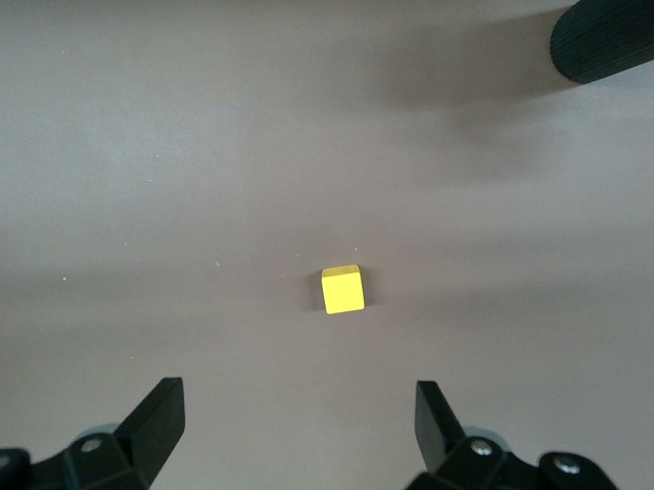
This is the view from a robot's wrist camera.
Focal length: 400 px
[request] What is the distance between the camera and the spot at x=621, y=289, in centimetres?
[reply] 54.2 cm from the camera.
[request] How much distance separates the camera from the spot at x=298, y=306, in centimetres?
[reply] Maybe 55.4 cm.
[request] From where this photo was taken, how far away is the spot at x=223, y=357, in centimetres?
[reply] That's 57.0 cm.
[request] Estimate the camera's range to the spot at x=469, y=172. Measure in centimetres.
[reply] I'd say 51.7 cm.
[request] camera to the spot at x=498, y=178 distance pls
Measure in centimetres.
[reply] I'd estimate 51.8 cm.
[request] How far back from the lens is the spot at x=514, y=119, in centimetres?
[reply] It's about 50.5 cm away.
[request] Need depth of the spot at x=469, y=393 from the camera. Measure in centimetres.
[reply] About 57.3 cm from the camera.
